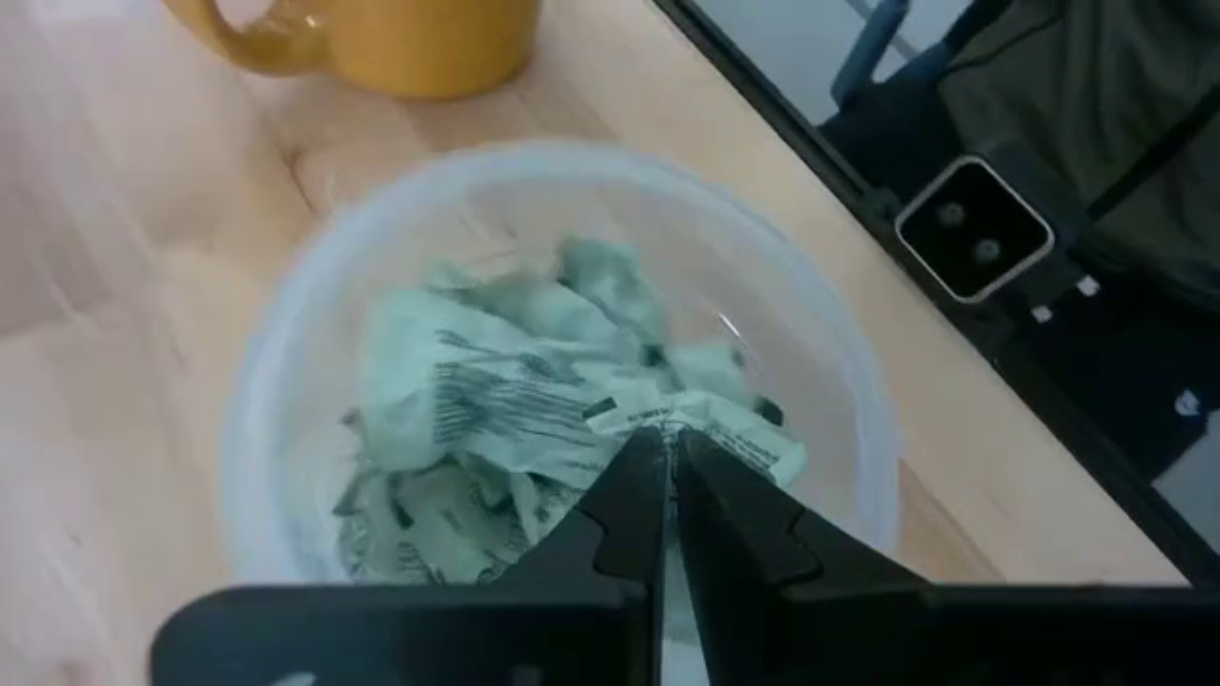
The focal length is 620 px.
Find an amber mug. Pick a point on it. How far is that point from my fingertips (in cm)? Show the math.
Where the fingertips would meet: pixel (672, 456), depth ~ 11.0 cm
Amber mug: pixel (412, 48), depth ~ 20.7 cm
Ahead = object depth - fingertip depth = 20.7 - 11.0 = 9.7 cm
Right of the fingertips ~ -7.9 cm
Down from the fingertips ~ -12.1 cm
Total distance = sqrt(ahead**2 + right**2 + down**2) = sqrt(9.7**2 + (-7.9)**2 + (-12.1)**2) = 17.4 cm
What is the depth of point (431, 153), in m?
0.221
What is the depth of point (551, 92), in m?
0.249
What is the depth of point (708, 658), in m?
0.084
